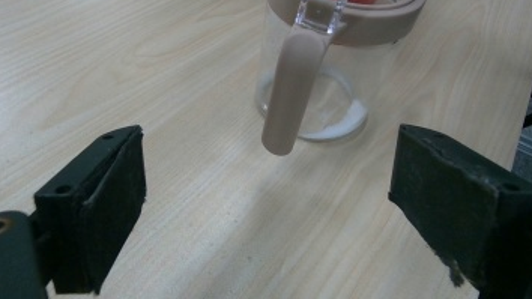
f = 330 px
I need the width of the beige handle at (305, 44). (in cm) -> Around 1.7 centimetres, I'd say.
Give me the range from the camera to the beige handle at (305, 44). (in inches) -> I'd say 5.2 inches.
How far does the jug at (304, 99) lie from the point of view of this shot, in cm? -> 14.6 centimetres or so.
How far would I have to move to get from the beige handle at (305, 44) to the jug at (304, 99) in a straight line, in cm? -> ~2.5 centimetres
